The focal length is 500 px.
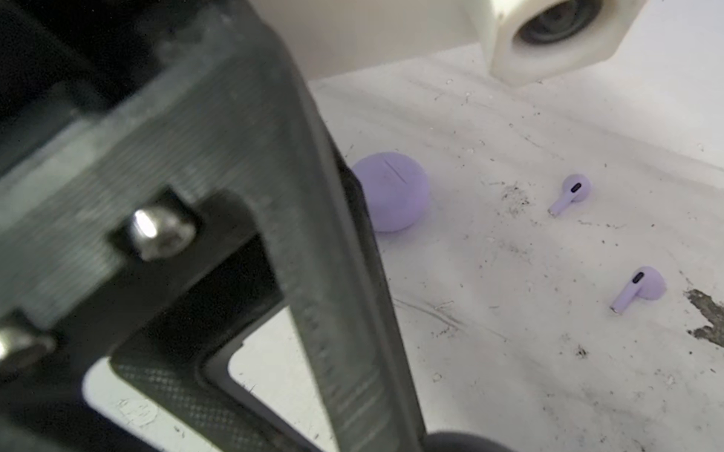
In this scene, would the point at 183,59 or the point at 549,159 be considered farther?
the point at 549,159

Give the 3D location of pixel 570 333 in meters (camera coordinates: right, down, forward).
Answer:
(0.106, 0.051, 0.237)

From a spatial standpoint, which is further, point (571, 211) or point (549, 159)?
point (549, 159)

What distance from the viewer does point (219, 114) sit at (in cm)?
6.2

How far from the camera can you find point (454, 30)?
0.11 meters

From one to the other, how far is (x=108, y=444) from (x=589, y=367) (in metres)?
0.21

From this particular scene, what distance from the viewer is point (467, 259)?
0.27 m

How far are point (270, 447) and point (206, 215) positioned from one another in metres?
0.06

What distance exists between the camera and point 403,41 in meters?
0.11

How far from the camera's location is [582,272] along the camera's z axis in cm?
25.8

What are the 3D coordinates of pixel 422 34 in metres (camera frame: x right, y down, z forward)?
(0.014, -0.039, 0.111)

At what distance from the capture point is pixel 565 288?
0.25 meters

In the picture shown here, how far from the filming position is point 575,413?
214mm

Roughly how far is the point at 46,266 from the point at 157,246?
0.45 inches

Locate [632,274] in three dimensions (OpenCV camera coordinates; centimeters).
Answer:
(14.9, 2.5, 25.3)

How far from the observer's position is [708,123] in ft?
1.04

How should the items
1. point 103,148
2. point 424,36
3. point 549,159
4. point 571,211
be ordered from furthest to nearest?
1. point 549,159
2. point 571,211
3. point 424,36
4. point 103,148

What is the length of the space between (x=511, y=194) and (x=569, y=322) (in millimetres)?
86

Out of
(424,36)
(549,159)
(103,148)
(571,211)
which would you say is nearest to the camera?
(103,148)

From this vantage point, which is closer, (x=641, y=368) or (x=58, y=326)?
(x=58, y=326)

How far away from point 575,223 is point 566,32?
0.647ft

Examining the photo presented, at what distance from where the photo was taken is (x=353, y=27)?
108mm

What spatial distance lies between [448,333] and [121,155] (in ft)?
0.67
